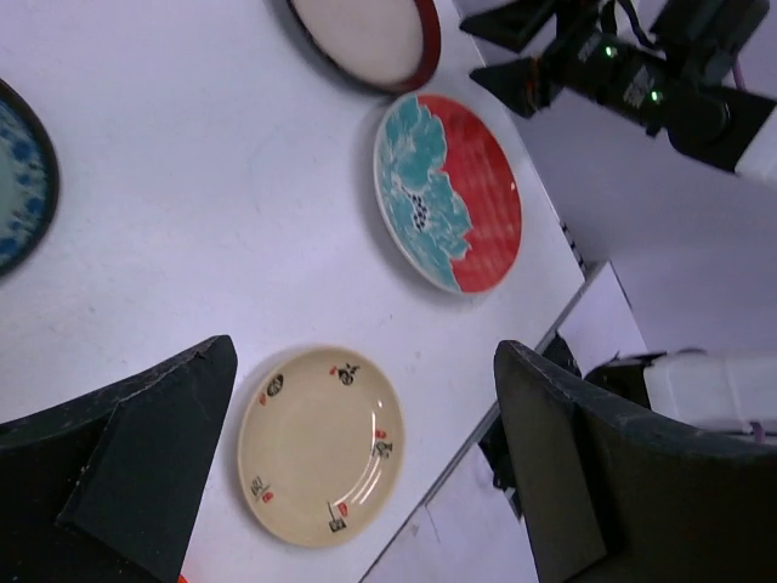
Query: find the forward offset of the small teal patterned plate @ 28,160 from the fingertips along the gripper's pointing direction
Result: 161 mm
Query: How much reach is still needed along the approach axis to get level with the cream-yellow plate @ 322,431?
Result: 77 mm
Query: L/R offset to the cream-yellow plate @ 322,431 from the tips?
Result: left 41 mm
Query: Measure the sideways offset of the small teal patterned plate @ 28,160 from the jaws.
Result: left 208 mm
